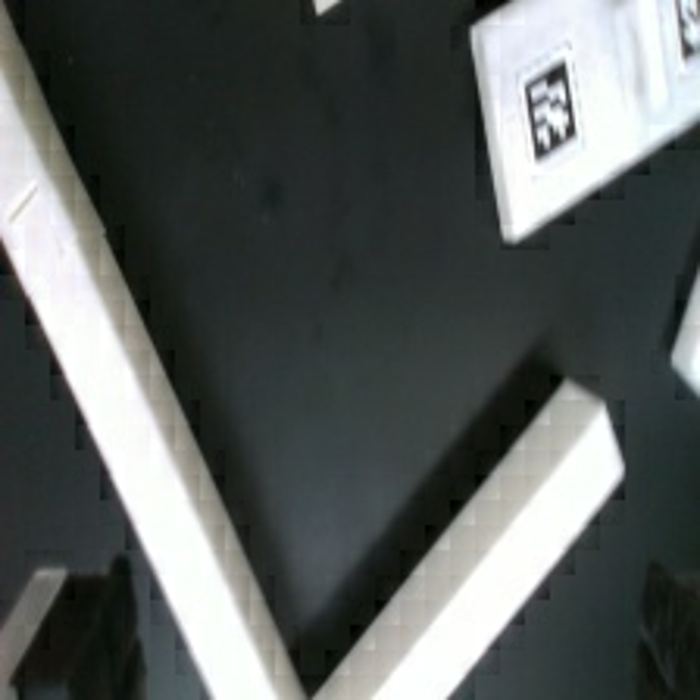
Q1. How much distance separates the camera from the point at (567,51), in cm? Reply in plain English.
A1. The camera is separated from the point at (567,51) by 21.4 centimeters.

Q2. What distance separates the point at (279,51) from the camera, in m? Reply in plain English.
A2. The point at (279,51) has a depth from the camera of 0.210 meters.

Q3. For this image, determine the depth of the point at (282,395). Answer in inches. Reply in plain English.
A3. The estimated depth of the point at (282,395) from the camera is 8.7 inches.

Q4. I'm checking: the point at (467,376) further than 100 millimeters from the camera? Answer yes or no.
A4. yes

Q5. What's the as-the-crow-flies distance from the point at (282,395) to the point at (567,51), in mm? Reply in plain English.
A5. The actual distance between the point at (282,395) and the point at (567,51) is close to 150 millimeters.

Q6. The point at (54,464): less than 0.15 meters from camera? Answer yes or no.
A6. no

